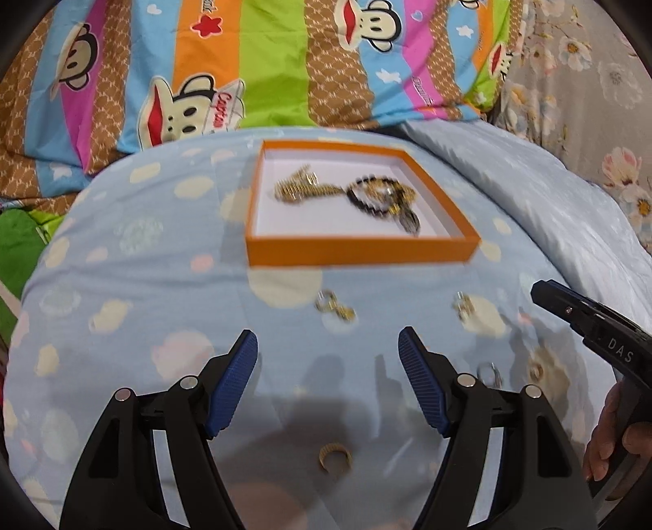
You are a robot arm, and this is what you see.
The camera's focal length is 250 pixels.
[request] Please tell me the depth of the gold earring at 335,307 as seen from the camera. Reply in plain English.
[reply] Seen from the camera, the gold earring at 335,307 lies at a depth of 6.8in.
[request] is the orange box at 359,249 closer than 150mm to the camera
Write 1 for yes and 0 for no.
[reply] 0
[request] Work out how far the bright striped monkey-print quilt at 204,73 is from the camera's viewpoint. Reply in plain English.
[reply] The distance between the lens and the bright striped monkey-print quilt at 204,73 is 13.0in.
